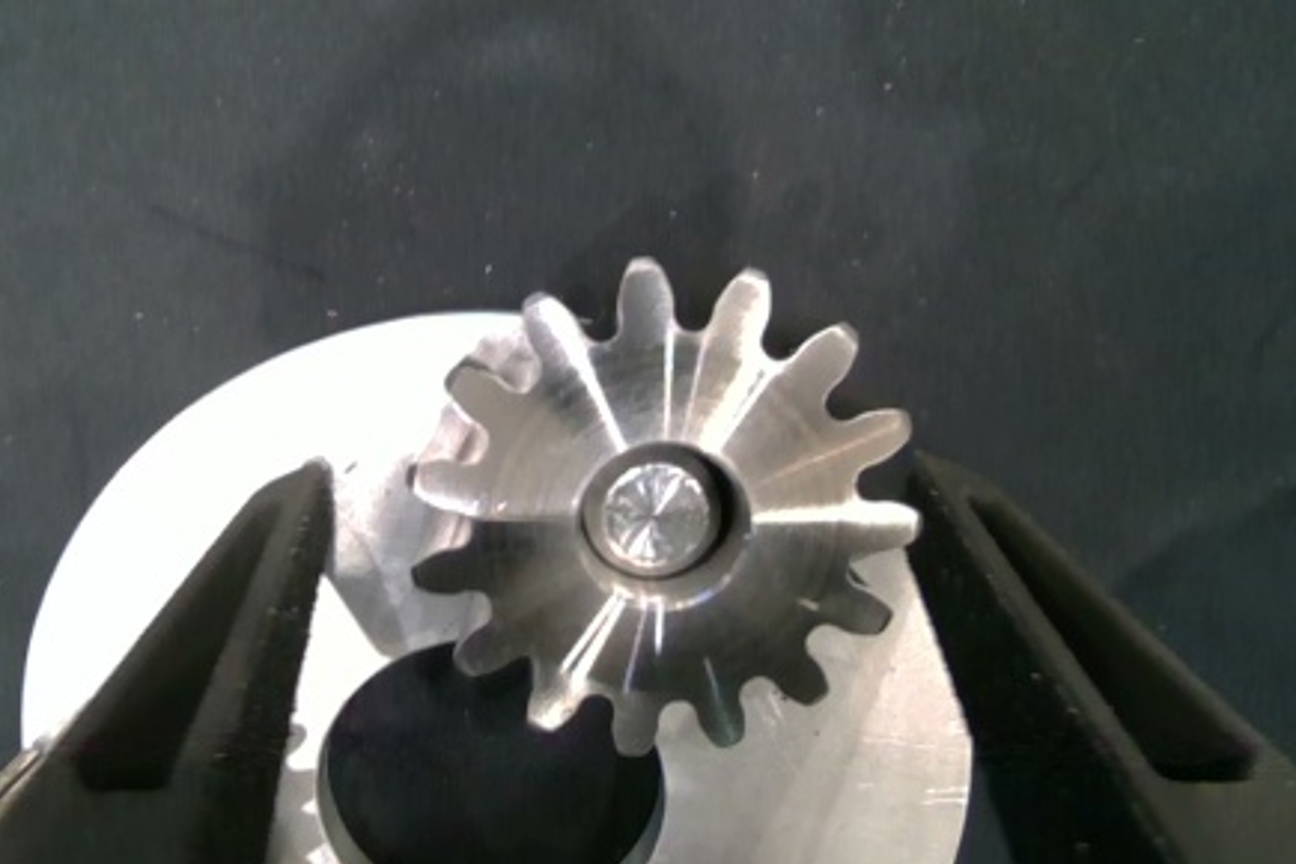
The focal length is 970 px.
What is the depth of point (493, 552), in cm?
10.4
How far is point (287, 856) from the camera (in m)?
0.143
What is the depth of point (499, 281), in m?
0.128
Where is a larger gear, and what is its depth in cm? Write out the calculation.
Location: (639, 466)
Edge pixels: (436, 506), (907, 506)
Size in pixels = 907 - 436 = 471 px
Physical size: about 5.1 cm
Distance = focal length * physical size / size in pixels = 970 * 5.1 / 471 = 10.5 cm
